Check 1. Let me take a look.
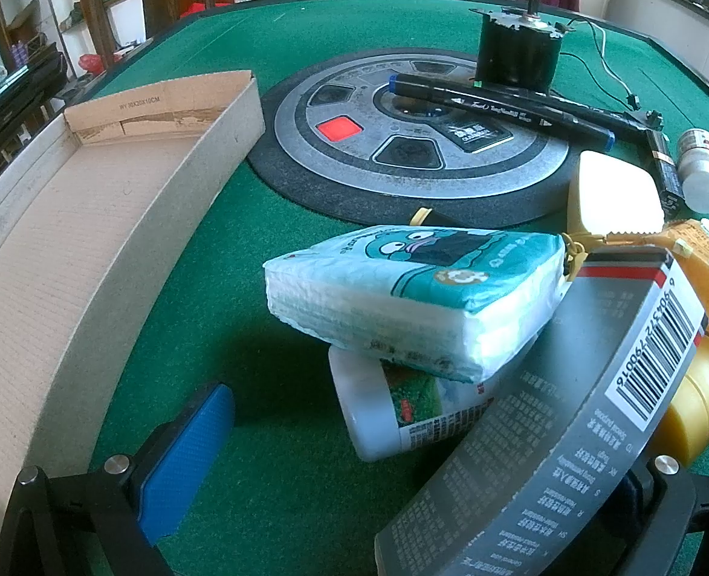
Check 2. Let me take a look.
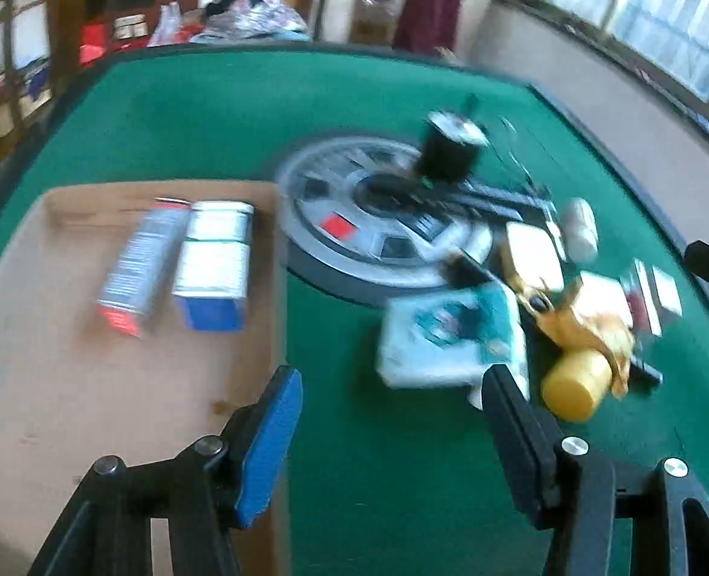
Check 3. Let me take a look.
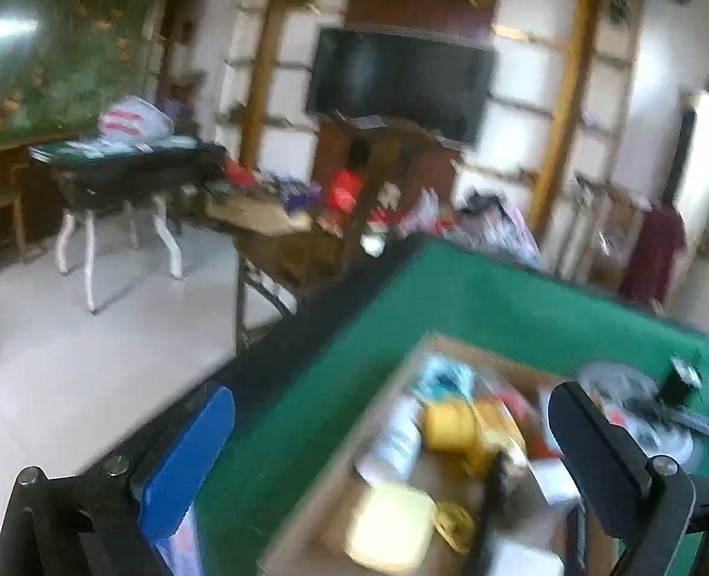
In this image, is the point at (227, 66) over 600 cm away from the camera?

nope

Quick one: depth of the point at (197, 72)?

approximately 250.5 cm

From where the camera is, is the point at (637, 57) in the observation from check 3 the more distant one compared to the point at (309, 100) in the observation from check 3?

nope

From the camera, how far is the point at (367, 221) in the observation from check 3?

approximately 105.5 cm

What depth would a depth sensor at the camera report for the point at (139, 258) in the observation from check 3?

approximately 186.7 cm

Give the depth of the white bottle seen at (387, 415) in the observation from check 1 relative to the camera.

approximately 8.1 cm

